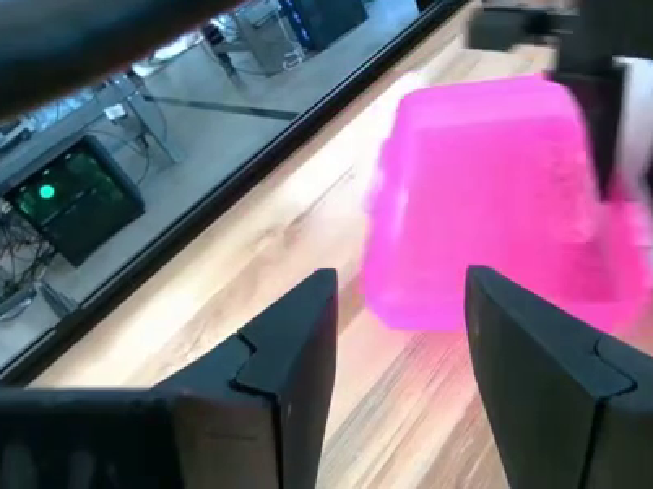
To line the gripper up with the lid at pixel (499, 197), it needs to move 8.3 centimetres right.
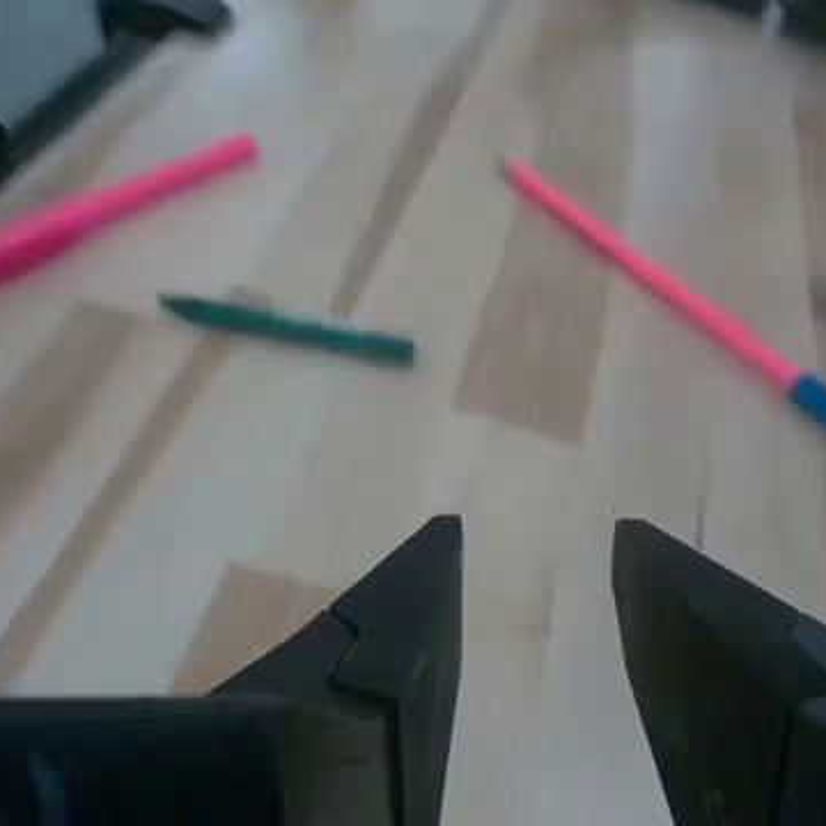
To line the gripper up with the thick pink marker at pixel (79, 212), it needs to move 15.1 centimetres left.
